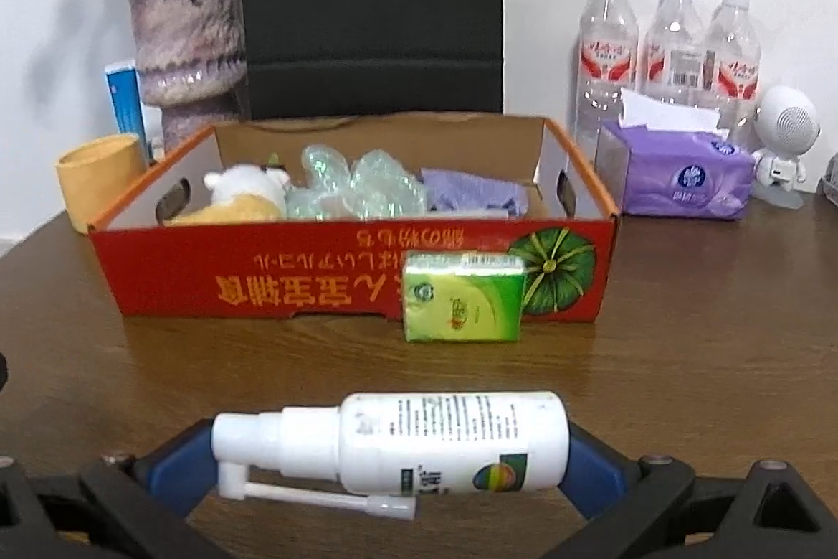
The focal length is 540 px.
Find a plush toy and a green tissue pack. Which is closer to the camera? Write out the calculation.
Plush toy: at (245, 194), depth ≈ 35.1 cm
Green tissue pack: at (464, 306), depth ≈ 28.7 cm
Compare the depths: 28.7 < 35.1
Closer to the camera: green tissue pack
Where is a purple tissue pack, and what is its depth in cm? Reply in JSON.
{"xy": [672, 177], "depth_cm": 41.2}
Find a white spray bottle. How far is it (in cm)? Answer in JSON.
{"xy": [423, 443], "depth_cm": 11.9}
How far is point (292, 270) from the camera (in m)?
0.31
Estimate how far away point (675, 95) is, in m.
0.46
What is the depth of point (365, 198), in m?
0.39
